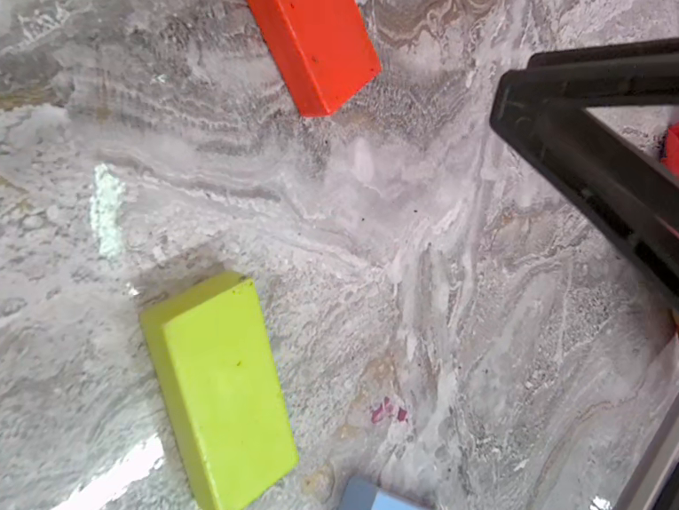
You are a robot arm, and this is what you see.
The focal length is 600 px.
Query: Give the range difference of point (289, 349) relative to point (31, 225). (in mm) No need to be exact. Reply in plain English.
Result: 58 mm, approximately.
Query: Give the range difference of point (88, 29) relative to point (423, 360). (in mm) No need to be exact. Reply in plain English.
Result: -103 mm, approximately.
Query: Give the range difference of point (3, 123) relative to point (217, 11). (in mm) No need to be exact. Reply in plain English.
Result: -32 mm, approximately.
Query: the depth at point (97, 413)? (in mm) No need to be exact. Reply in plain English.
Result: Its depth is about 165 mm.
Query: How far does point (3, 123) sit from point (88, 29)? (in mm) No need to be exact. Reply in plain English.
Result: Roughly 30 mm in a straight line.
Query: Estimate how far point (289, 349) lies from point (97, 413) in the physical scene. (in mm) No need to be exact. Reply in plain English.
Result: They're about 64 mm apart.
